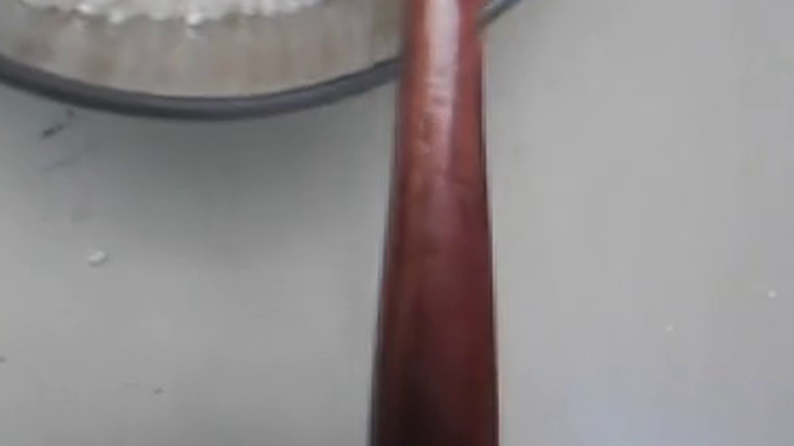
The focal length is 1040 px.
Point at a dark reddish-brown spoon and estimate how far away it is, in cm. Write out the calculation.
Pixel: (434, 408)
Edges: (383, 280), (491, 280)
Span in the image = 491 − 383 = 108 px
Real span ≈ 1.2 cm
Depth = focal length × real span / span in the image = 1040 × 1.2 / 108 = 11.6 cm
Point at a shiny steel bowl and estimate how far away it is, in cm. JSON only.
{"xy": [330, 49], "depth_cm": 15.8}
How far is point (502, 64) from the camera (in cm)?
25.0
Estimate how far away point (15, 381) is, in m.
0.223
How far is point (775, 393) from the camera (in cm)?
42.6
